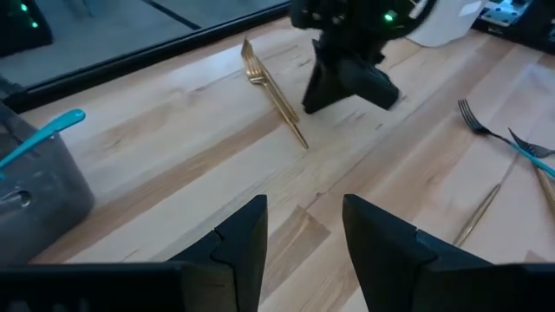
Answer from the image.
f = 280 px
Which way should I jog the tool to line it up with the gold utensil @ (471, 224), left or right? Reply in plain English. With the gripper as reference, the gold utensil @ (471, 224) sits to the right.
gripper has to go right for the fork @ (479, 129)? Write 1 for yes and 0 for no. 1
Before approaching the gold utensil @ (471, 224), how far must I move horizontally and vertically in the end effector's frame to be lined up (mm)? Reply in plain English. The alignment correction needed for the gold utensil @ (471, 224) in the tool frame is 172 mm to the right and 94 mm down.
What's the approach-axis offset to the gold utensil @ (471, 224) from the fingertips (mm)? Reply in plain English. The gold utensil @ (471, 224) lies ahead of the gripper tips, along the gripper axis, by 133 mm.
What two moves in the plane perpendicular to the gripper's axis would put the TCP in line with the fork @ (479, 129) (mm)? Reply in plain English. The alignment correction needed for the fork @ (479, 129) in the end effector's frame is 240 mm to the right and 30 mm down.
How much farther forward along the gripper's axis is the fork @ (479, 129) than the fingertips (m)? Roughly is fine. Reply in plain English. In the gripper's forward direction, the gap from the tips to the fork @ (479, 129) measures 0.25 m.
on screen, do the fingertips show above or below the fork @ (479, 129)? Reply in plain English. In the 2D image, the fingertips are below the fork @ (479, 129).
